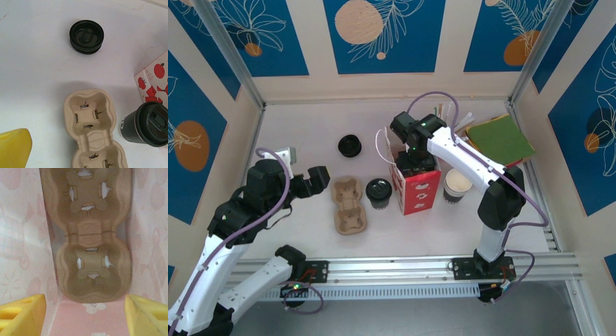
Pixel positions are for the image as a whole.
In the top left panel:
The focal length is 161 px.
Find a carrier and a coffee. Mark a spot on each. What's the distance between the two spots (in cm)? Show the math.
Carrier: pixel (94, 136), depth ≈ 31.3 cm
Coffee: pixel (152, 123), depth ≈ 29.9 cm
Difference across the image ≈ 11.4 cm
Depth difference = 31.3 - 29.9 = 1.4 cm
Total distance = √(difference across the image² + depth difference²) = √(11.4² + 1.4²) = 11.5 cm
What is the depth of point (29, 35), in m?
0.405
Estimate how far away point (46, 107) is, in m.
0.354
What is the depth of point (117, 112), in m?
0.414
